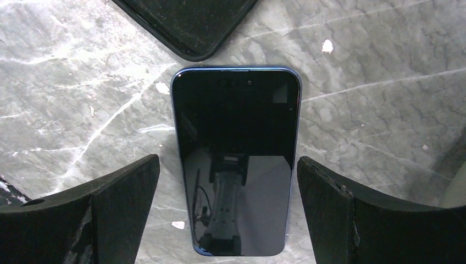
Q: In the left-right direction, how far is the black phone case near <188, 57> from the fingers (centimetres)? Reply in plain English.
A: For the fingers to line up with the black phone case near <188, 57>, the hand should shift 2.0 centimetres left.
Q: What's the depth to the black phone case near <188, 57> (centimetres)? Reply in plain English.
A: Along the camera's viewing axis, the black phone case near <188, 57> is 12.3 centimetres out.
